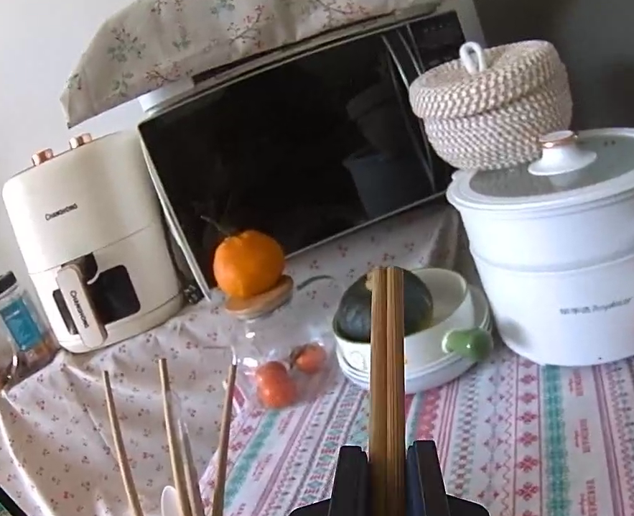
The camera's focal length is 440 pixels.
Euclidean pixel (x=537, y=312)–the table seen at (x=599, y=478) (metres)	0.17
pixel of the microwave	(x=304, y=148)
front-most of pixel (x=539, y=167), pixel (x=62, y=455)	pixel (x=539, y=167)
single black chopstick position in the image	not visible
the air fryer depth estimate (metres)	0.72
